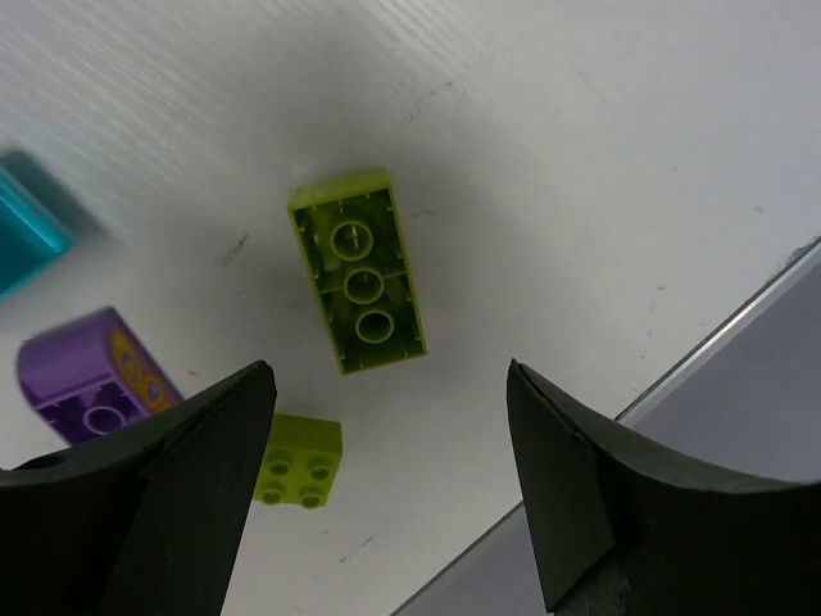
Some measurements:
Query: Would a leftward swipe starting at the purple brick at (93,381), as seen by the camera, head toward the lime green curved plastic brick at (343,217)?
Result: no
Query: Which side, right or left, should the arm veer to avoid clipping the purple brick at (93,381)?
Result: right
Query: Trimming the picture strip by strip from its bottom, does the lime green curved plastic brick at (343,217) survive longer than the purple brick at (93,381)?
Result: yes
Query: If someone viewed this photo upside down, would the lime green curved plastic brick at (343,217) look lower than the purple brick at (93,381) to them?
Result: yes
